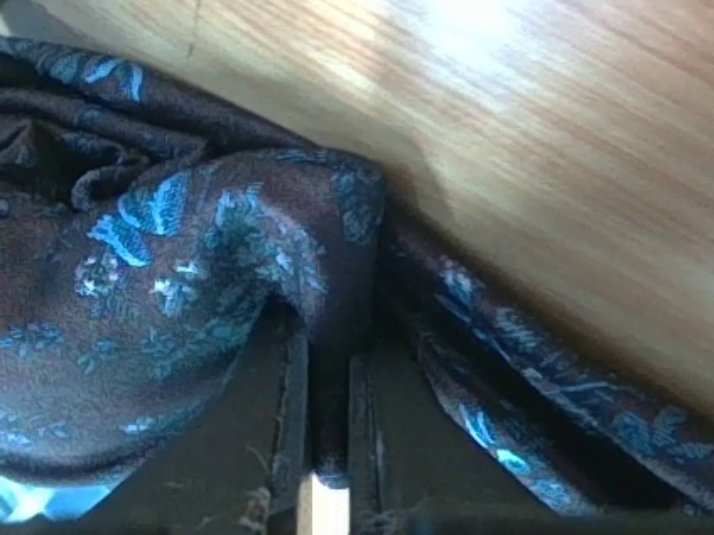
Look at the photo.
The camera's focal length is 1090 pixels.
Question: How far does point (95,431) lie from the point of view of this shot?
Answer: 5.8 in

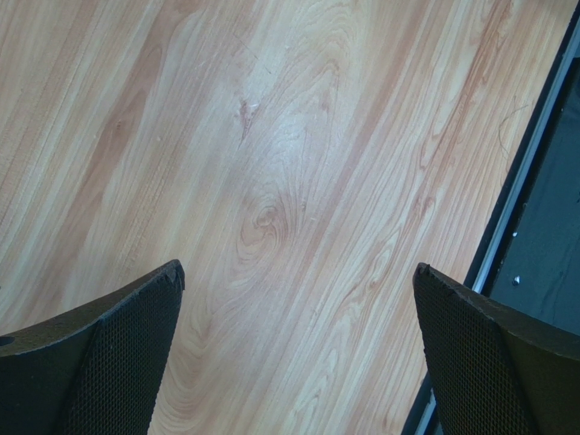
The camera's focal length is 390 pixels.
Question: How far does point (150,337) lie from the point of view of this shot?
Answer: 4.5 in

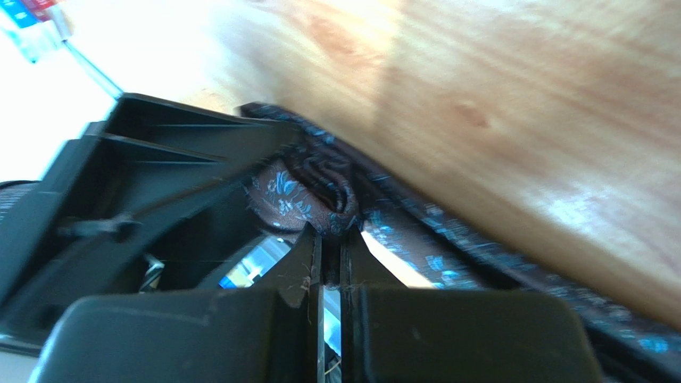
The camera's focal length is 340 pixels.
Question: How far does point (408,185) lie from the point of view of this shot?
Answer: 5.2 in

